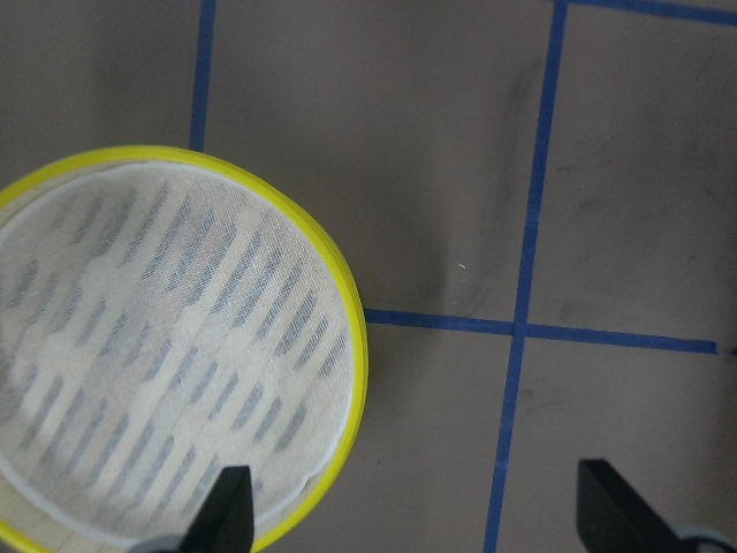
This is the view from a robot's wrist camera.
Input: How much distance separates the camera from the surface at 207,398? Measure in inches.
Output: 11.5 inches or so.
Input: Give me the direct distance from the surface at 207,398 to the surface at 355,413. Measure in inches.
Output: It's about 3.4 inches.
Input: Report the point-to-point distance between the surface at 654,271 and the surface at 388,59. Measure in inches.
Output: Looks like 9.7 inches.
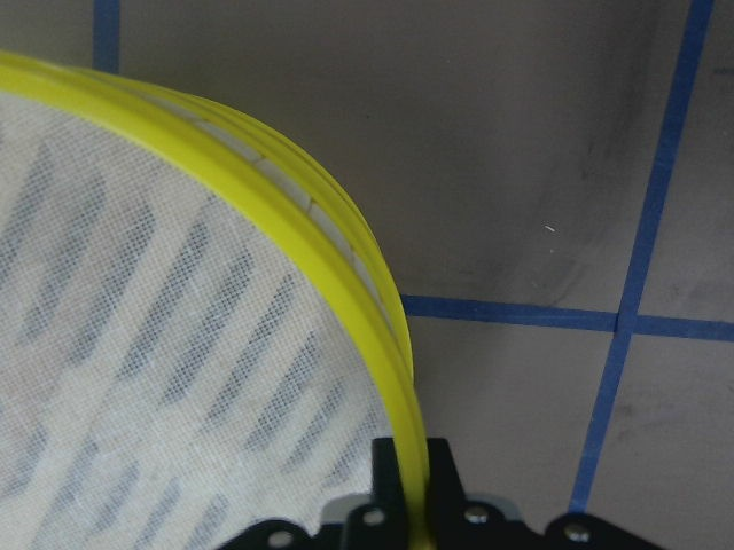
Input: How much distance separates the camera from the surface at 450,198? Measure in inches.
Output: 9.2 inches or so.
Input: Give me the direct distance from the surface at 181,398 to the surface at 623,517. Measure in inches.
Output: It's about 10.1 inches.
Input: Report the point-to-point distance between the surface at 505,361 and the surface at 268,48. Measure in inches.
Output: Looks like 7.0 inches.
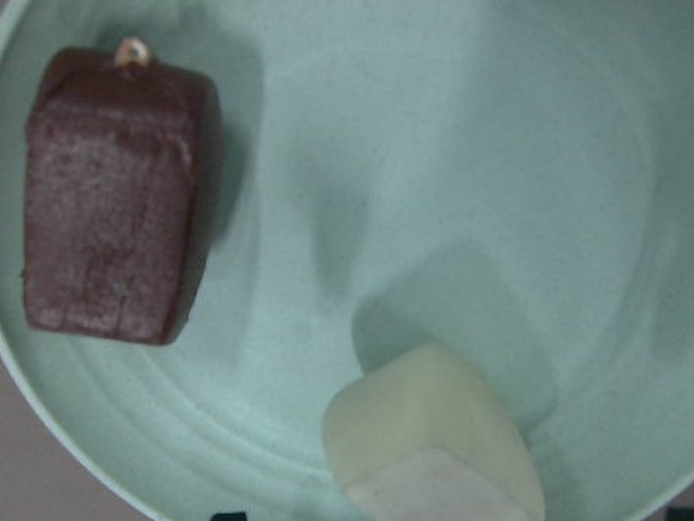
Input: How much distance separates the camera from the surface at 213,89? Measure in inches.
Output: 5.7 inches or so.
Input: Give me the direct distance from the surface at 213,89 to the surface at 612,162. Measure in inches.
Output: It's about 3.8 inches.
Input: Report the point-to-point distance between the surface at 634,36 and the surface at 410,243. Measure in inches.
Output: Looks like 2.9 inches.
